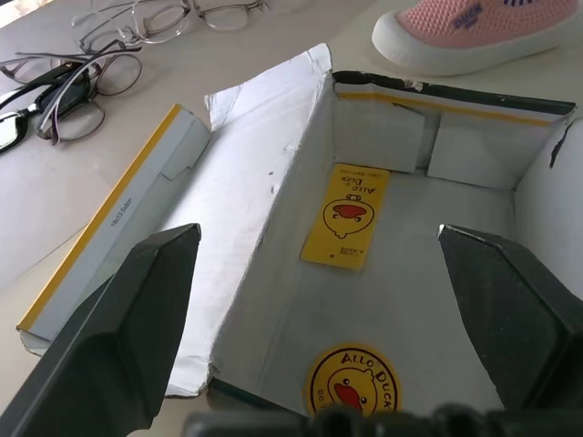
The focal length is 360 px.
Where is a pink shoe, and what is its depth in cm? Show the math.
Location: (440, 36)
Opposite edges: (373, 37), (570, 37)
Size in the image = 570 - 373 = 197 px
Physical size ~ 15.3 cm
Depth = focal length * physical size / size in the image = 360 * 15.3 / 197 = 28.0 cm
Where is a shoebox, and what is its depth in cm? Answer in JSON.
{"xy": [326, 181], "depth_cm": 24.0}
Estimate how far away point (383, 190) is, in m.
0.232
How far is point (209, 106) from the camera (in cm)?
28.9
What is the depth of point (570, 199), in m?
0.156
